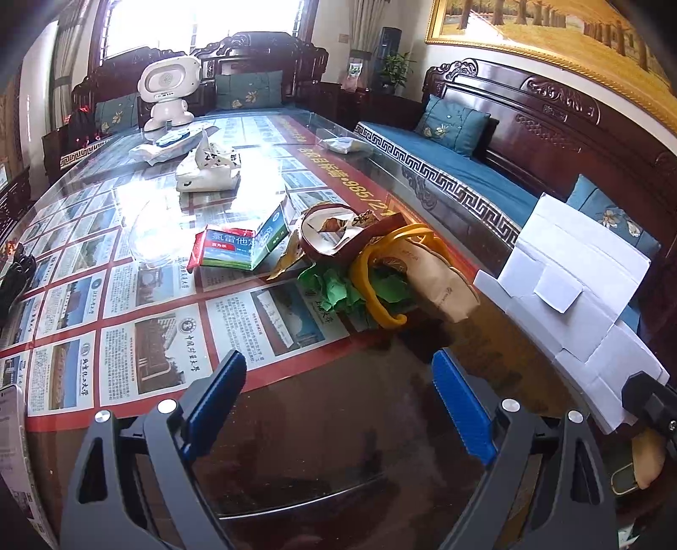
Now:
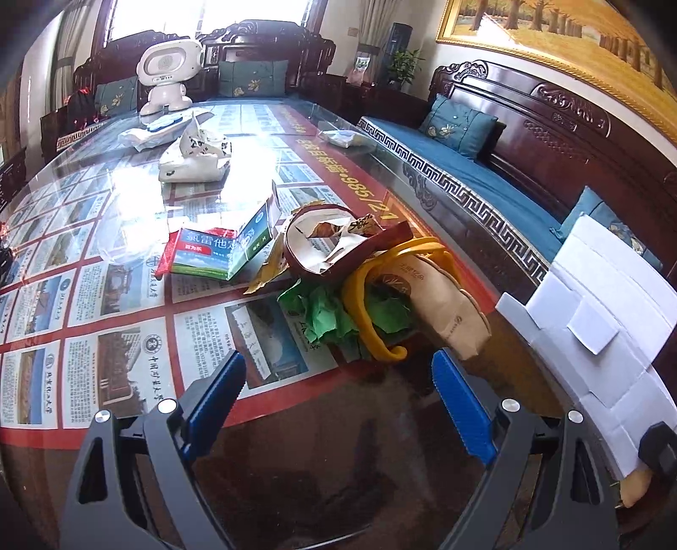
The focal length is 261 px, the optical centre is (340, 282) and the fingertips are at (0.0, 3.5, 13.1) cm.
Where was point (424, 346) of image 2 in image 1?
[422, 322]
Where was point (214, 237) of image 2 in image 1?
[236, 236]
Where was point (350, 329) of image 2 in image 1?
[358, 298]
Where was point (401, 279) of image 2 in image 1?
[399, 260]
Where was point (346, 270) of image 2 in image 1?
[352, 254]
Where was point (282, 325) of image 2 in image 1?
[300, 305]
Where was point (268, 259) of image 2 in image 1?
[285, 252]
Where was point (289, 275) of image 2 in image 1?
[304, 264]
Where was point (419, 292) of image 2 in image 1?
[414, 270]
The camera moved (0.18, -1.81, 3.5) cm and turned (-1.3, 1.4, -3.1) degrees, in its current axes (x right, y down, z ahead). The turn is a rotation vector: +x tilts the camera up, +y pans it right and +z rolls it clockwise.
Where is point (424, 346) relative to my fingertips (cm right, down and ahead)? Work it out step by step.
Same point in image 1: (422, 322)
Lens distortion: too large to triangulate
Depth by eye ≈ 19.0 cm
Right of the camera ≈ 6.5 cm
Down from the camera ≈ 5.0 cm
Offset = (right, down, depth) - fingertips = (6.5, 5.0, 19.0) - (0.0, 3.5, 13.1) = (6.5, 1.5, 5.9) cm
Is that point where the fingertips would close? no
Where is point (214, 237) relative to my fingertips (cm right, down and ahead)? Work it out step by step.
Same point in image 1: (236, 236)
Lens distortion: too large to triangulate
Depth by eye ≈ 21.0 cm
Right of the camera ≈ -11.1 cm
Down from the camera ≈ -4.0 cm
Offset = (right, down, depth) - fingertips = (-11.1, -4.0, 21.0) - (0.0, 3.5, 13.1) = (-11.1, -7.5, 7.9) cm
Is that point where the fingertips would close? no
